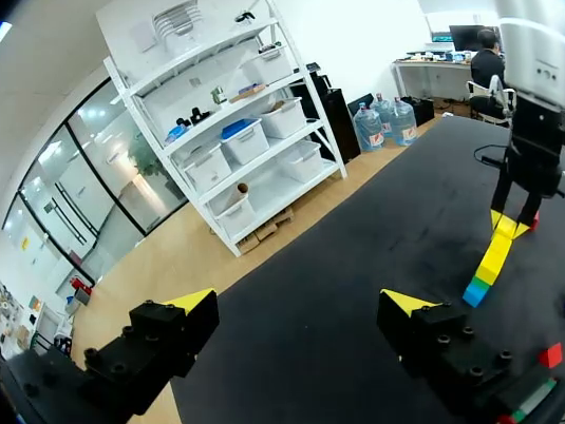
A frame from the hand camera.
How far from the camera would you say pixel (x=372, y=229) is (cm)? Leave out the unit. 42.2
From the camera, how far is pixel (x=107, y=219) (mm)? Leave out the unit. 2477
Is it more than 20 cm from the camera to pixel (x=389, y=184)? Yes.
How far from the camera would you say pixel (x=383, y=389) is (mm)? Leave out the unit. 199
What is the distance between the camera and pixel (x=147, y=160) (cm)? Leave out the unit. 245.9
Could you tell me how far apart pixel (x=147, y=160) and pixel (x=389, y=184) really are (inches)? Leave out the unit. 113.5
